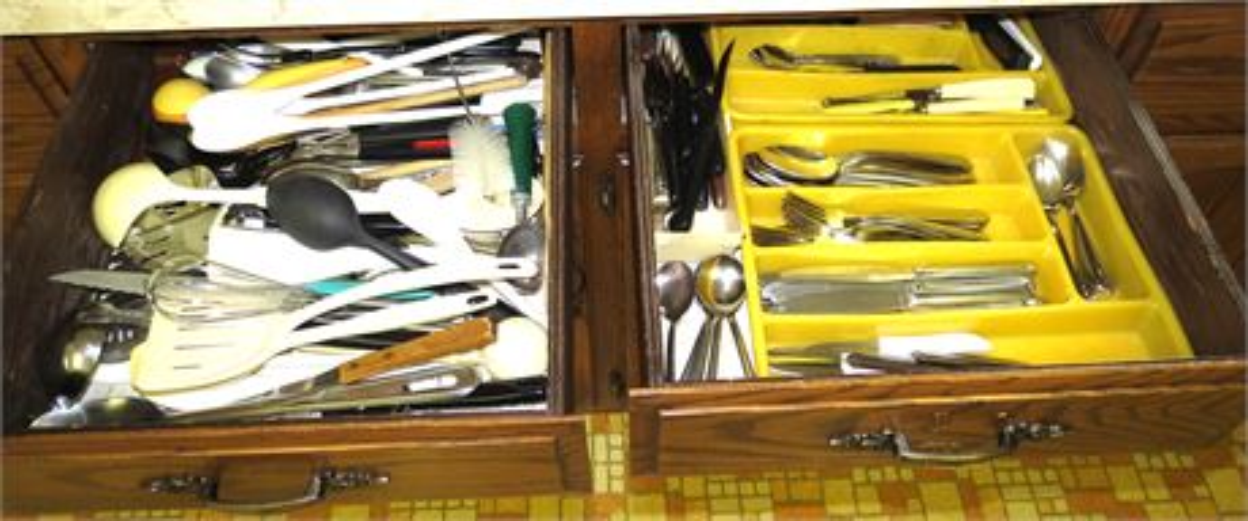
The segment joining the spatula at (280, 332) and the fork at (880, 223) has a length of 51.4 centimeters.
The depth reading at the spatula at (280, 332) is 102.0 centimeters.
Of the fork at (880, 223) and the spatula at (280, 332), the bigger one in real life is the spatula.
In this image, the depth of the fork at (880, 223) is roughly 116.1 centimeters.
